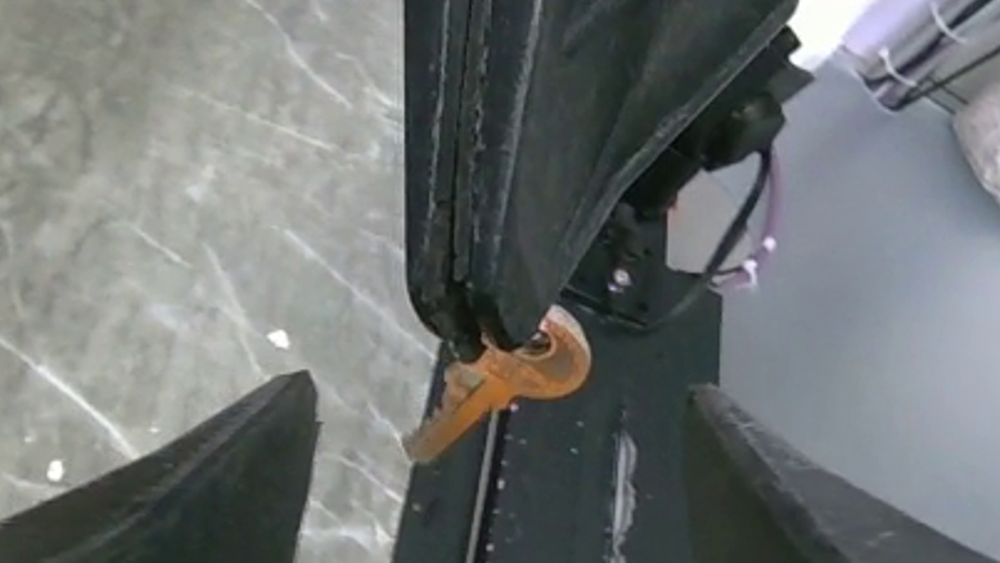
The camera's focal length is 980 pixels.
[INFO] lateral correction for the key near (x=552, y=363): Right by 0.8 centimetres
